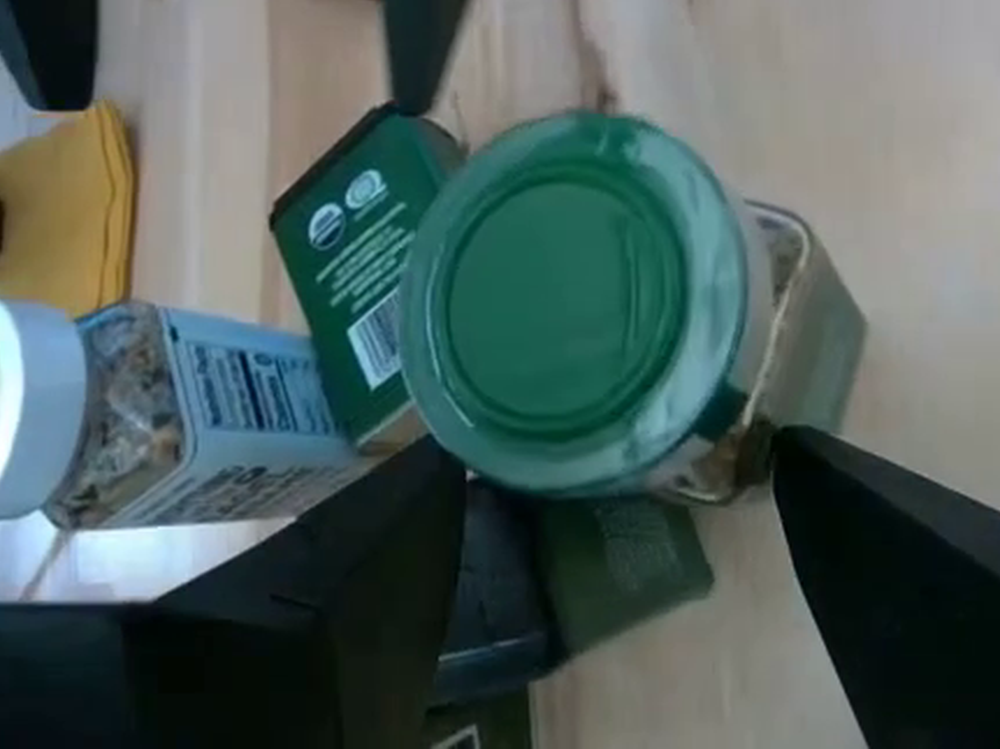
1. Cropping away the upper part of the picture bit by bit, which of the white-lidded jar at column 128, row 416 or the green-lidded jar at column 588, row 286 is the last to remain?
A. the white-lidded jar B. the green-lidded jar
A. the white-lidded jar
2. A rangefinder aimed at the white-lidded jar at column 128, row 416 accidentally measured the green-lidded jar at column 588, row 286 instead. Is the resulting reading for the white-lidded jar at column 128, row 416 too high or too low?
A. too low B. too high
A. too low
3. Is the sign of range_to(the green-lidded jar at column 588, row 286) minus range_to(the white-lidded jar at column 128, row 416) positive or negative?
A. negative B. positive
A. negative
4. If I poke the white-lidded jar at column 128, row 416 on its left side, will it slide toward the centre of the photo?
A. no B. yes
B. yes
5. Which has less clearance from the photo's bottom edge, the white-lidded jar at column 128, row 416 or the green-lidded jar at column 588, row 286?
A. the green-lidded jar B. the white-lidded jar
B. the white-lidded jar
6. From the camera's view, which side of the white-lidded jar at column 128, row 416 should you push, right or left, to slide it away from the green-lidded jar at column 588, row 286?
A. left B. right
B. right
